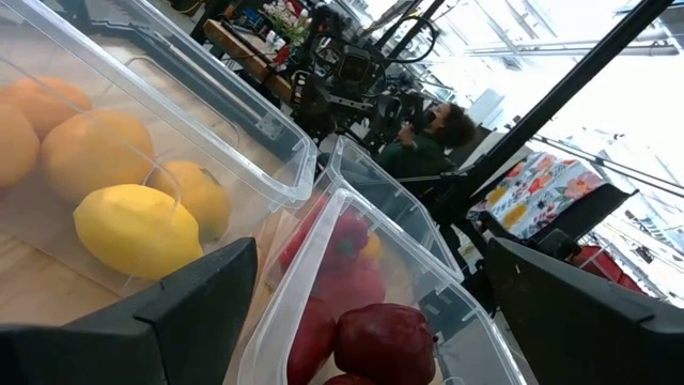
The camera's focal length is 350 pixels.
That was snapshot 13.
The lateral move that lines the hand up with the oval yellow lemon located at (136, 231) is 0.144m left.
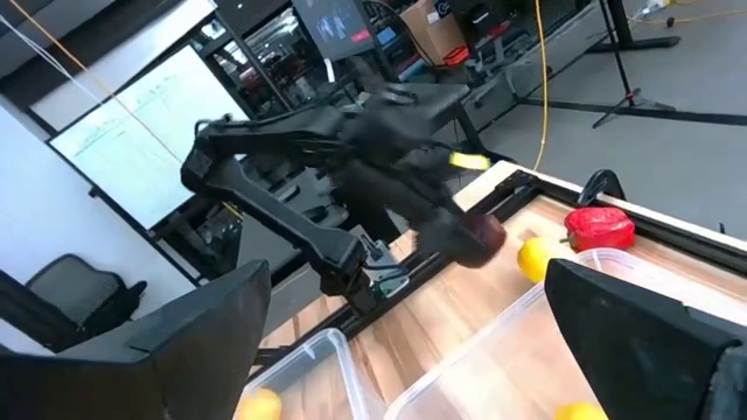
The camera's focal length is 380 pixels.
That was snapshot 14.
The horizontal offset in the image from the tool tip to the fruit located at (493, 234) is 0.130m right.
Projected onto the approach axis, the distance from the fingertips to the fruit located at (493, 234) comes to 0.342m.
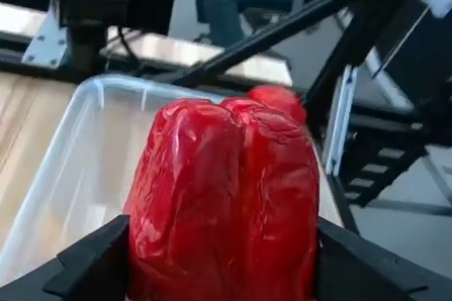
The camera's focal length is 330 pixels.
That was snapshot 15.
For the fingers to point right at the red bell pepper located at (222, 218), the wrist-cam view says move up.
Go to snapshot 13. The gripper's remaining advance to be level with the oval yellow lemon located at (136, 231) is 0.102m.
